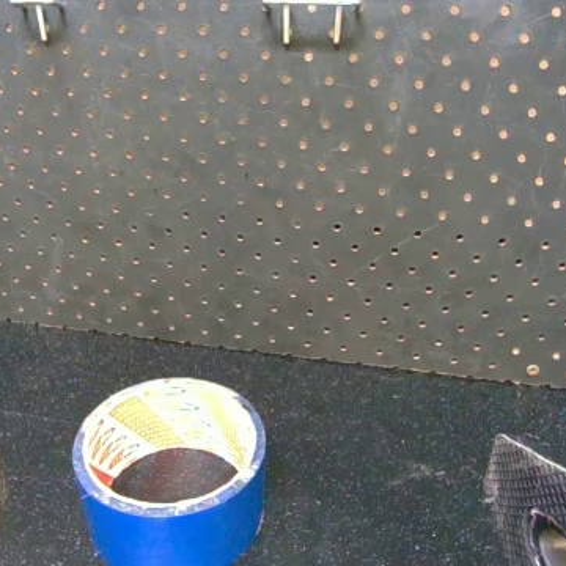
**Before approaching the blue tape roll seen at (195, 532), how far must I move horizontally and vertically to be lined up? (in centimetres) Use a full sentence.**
The lateral and vertical move bringing the gripper in line with the blue tape roll seen at (195, 532) is 2.4 centimetres to the left and 12.6 centimetres down.

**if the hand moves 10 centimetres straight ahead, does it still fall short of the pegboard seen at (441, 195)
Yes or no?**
yes

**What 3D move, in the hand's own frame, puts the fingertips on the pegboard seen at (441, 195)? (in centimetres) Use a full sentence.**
Measured from the fingertips in the end effector's frame, the pegboard seen at (441, 195) lies 11.5 centimetres to the right, 2.6 centimetres down and 23.5 centimetres forward.

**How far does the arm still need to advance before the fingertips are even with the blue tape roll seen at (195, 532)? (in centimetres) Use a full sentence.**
The gripper's remaining advance to be level with the blue tape roll seen at (195, 532) is 7.3 centimetres.

